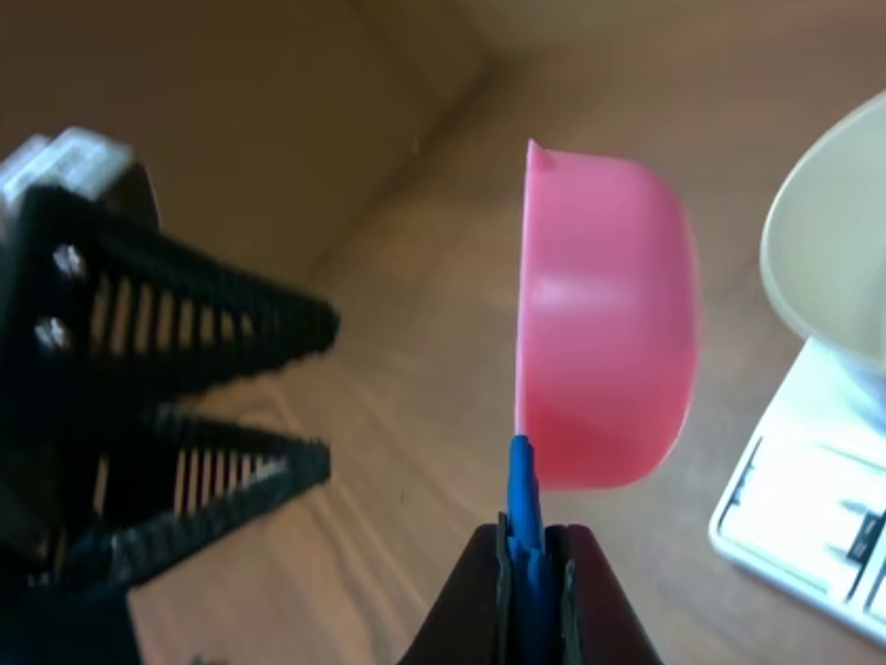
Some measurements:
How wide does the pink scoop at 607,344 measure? Approx. 0.028 m.
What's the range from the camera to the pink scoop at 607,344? Approx. 0.107 m.
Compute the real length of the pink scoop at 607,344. Approx. 0.057 m.
